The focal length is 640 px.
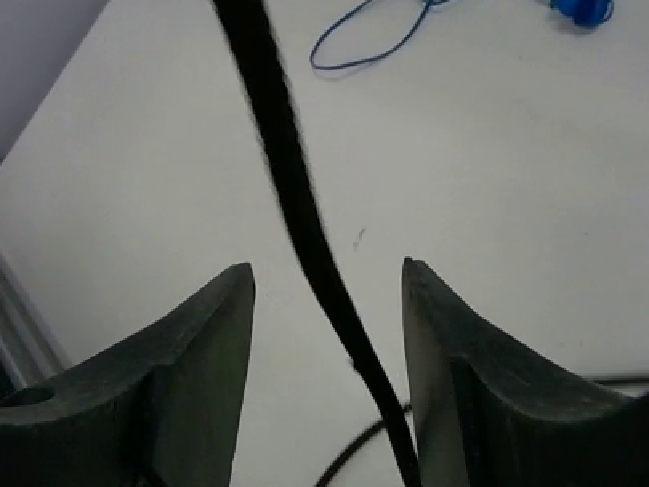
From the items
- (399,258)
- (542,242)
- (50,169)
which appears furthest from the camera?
(50,169)

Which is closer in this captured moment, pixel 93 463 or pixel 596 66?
pixel 93 463

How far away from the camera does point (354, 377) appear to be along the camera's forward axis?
0.321m

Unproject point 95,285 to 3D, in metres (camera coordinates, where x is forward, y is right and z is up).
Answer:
(0.474, -0.168, -0.030)

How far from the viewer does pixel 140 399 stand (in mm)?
75

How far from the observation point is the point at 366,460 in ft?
0.995

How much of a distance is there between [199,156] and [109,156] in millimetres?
111

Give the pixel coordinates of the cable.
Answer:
[266,111]

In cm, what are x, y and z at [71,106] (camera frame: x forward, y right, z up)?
(58.9, -23.5, 12.8)

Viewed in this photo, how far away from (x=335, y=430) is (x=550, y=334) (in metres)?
0.115

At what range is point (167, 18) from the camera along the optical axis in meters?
0.543

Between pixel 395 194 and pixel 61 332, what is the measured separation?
285mm

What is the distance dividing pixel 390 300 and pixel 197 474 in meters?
0.236

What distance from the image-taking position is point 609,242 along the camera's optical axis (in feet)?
0.878

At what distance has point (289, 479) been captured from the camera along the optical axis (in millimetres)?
324

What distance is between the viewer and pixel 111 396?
0.076 metres

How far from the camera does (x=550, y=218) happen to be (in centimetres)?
28.6

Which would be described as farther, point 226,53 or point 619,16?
point 226,53
